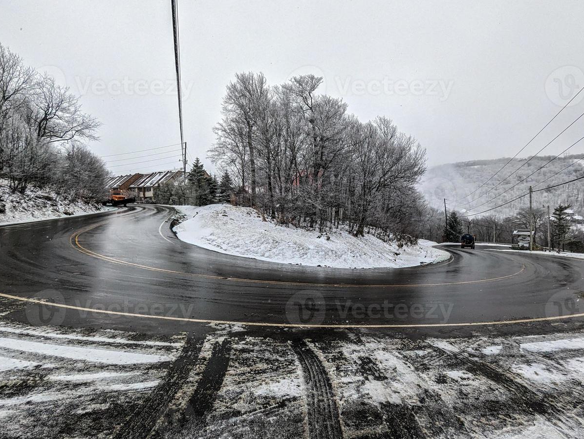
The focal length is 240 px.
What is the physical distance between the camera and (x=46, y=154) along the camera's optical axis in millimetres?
23466

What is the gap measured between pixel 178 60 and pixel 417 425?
9258 mm

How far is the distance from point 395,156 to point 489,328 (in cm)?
1664

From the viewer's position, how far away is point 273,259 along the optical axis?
40.9 feet

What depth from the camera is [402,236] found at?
25176 mm

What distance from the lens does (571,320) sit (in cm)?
547

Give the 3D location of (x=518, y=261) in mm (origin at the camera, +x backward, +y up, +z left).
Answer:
(-17226, -2966, -16476)

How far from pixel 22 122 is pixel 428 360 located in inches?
1381

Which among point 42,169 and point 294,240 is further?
point 42,169

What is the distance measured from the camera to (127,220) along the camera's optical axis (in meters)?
20.6

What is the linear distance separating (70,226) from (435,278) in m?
22.0

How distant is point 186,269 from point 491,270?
15262mm

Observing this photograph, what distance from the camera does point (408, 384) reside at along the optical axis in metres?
3.15

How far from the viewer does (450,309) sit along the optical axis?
599 centimetres

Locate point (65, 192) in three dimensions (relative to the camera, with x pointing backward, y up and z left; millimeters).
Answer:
(-27164, 3089, 24681)

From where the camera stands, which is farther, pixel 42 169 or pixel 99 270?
pixel 42 169

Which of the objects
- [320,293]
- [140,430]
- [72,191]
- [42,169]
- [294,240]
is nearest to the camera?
[140,430]

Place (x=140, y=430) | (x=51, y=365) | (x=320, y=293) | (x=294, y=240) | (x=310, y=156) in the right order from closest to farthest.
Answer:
(x=140, y=430) < (x=51, y=365) < (x=320, y=293) < (x=294, y=240) < (x=310, y=156)

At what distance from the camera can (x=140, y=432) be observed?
2364 millimetres

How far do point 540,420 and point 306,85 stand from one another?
2137cm

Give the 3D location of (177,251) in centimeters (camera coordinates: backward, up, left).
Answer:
(-1176, -148, 544)

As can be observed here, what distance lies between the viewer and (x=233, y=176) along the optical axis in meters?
26.5

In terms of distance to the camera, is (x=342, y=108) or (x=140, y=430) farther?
(x=342, y=108)
